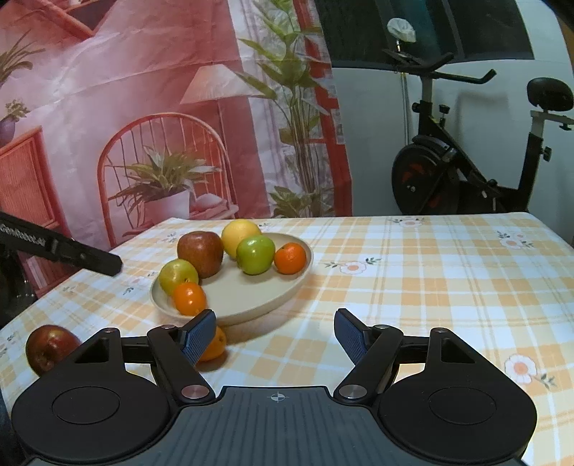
### Spin the picture half a turn in its own plane. Which side of the red apple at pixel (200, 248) is the small orange at pixel (290, 259) on then, left or right?
left

### If you covered the right half of this photo with your hand, would most of the red apple still be visible?
yes

